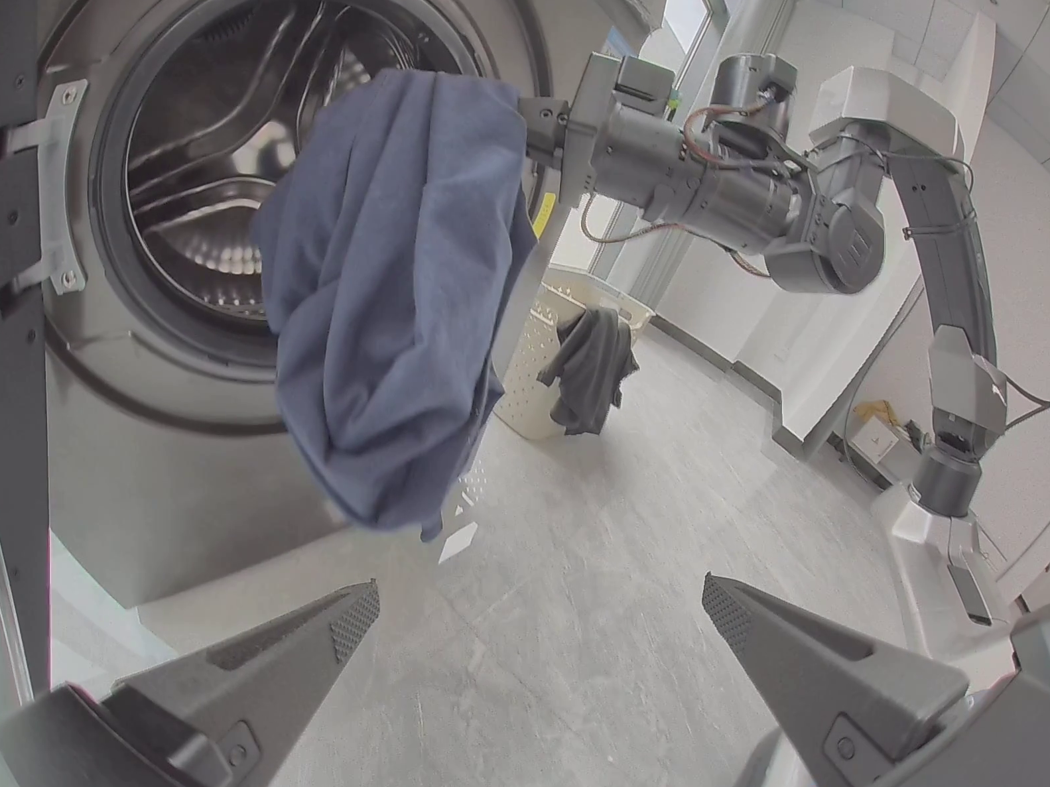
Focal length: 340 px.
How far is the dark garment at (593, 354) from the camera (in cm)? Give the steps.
True size ≈ 26.3 cm
Endpoints: (564, 432), (611, 308)
Apparent size = √((611 - 564)² + (432 - 308)²) = 133 px
Depth = focal length · true size / apparent size = 340 · 26.3 / 133 = 67.2 cm
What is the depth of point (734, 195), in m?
0.158
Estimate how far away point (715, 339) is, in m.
2.265
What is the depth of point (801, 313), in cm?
193.5
